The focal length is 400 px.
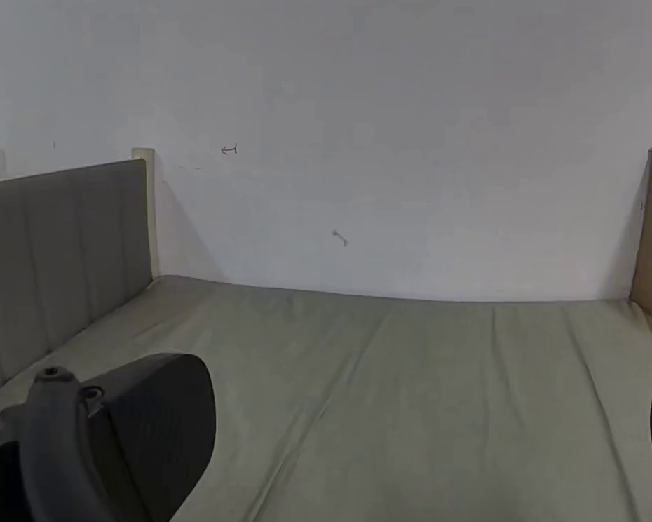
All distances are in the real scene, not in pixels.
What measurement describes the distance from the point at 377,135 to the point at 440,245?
35.7 centimetres

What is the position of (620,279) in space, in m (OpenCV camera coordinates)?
(0.909, 0.103, 1.028)

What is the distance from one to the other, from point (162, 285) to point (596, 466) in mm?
1152

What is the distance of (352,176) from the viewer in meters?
1.072

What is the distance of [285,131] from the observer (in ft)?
3.499

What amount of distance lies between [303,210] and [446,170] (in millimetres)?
416

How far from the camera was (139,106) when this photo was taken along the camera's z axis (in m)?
1.125

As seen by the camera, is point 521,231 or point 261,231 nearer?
point 521,231

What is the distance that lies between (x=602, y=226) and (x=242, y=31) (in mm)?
1214

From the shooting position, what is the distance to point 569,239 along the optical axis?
3.338ft

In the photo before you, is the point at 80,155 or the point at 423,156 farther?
the point at 80,155

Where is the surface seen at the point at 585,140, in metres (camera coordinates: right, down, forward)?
(0.724, -0.321, 0.915)

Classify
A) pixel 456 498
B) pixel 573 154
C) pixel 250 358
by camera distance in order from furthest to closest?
pixel 573 154
pixel 250 358
pixel 456 498

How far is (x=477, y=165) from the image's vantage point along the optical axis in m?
0.999

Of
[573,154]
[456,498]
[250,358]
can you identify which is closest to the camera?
[456,498]

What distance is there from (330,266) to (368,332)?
0.277 metres

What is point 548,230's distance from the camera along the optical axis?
3.347 ft

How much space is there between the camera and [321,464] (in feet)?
1.838

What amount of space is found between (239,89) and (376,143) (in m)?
0.422

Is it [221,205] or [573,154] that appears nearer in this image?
[573,154]

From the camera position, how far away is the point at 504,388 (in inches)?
27.70

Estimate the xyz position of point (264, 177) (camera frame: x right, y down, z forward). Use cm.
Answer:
(-17.8, -22.8, 112.0)

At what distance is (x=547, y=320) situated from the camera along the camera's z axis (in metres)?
0.954
